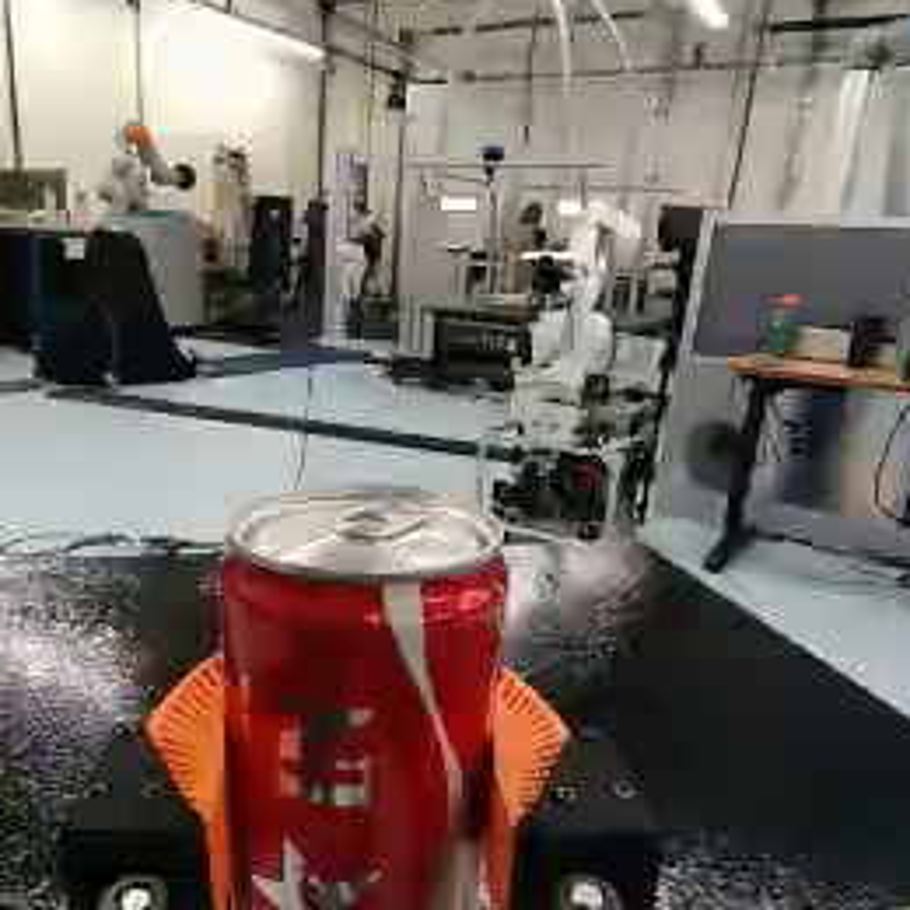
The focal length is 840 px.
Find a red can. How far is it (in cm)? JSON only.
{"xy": [330, 719], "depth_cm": 14.4}
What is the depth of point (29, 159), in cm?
667.5
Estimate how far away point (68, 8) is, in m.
6.515
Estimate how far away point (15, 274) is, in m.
6.593
